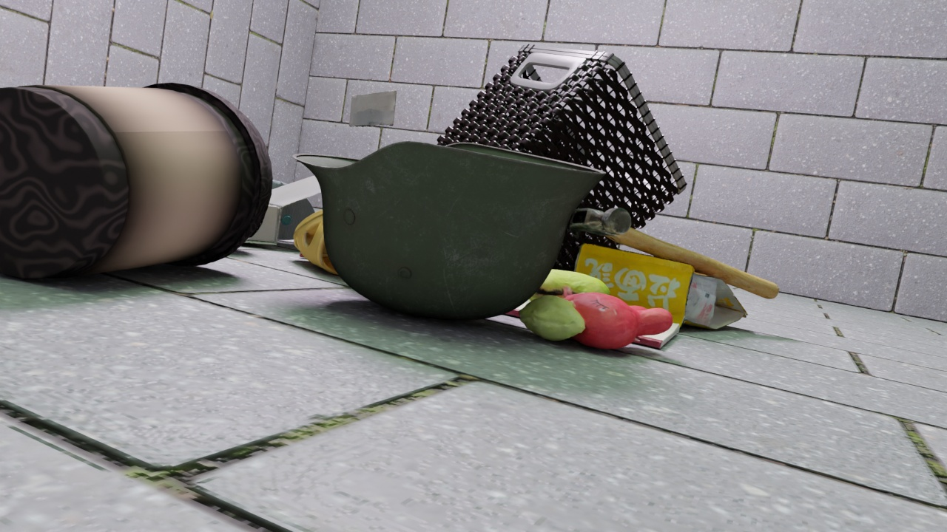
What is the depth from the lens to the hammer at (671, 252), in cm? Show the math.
Opposite edges: (588, 215), (776, 284)
Actual size parallel to the image plane ≈ 25.9 cm
Size in the image = √((776 - 588)² + (284 - 215)²) = 200 px
Focal length ≈ 680 px
Depth = focal length × actual size / size in the image = 680 × 25.9 / 200 = 88.1 cm
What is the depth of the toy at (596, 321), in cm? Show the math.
Opposite edges: (524, 305), (667, 330)
Actual size parallel to the image plane ≈ 12.7 cm
Size in the image = √((667 - 524)² + (330 - 305)²) = 145 px
Depth = focal length × actual size / size in the image = 680 × 12.7 / 145 = 59.6 cm
